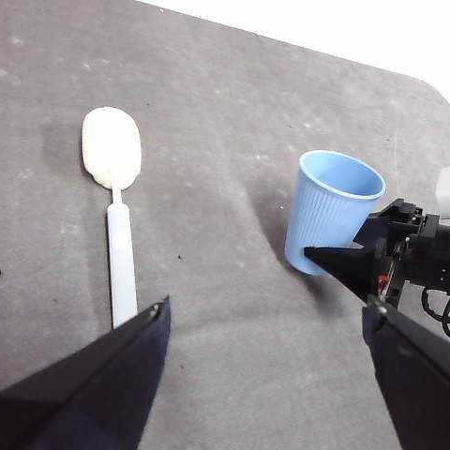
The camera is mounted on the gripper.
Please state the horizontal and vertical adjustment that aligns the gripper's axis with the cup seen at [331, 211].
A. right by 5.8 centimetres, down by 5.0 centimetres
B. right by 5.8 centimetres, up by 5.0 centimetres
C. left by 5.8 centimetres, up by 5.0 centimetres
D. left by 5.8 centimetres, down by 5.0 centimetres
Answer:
A
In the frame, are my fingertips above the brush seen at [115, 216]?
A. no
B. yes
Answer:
A
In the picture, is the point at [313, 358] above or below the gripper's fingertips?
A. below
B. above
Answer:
A
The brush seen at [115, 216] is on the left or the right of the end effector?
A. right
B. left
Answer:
B
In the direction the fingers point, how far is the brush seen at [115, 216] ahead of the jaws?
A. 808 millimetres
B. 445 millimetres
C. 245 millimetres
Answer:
C
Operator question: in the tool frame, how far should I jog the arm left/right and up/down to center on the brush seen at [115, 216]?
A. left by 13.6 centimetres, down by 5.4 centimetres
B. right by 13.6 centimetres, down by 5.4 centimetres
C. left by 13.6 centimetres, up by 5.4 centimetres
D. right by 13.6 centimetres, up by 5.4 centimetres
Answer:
A
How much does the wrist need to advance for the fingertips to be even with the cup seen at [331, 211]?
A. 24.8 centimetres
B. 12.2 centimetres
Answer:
A
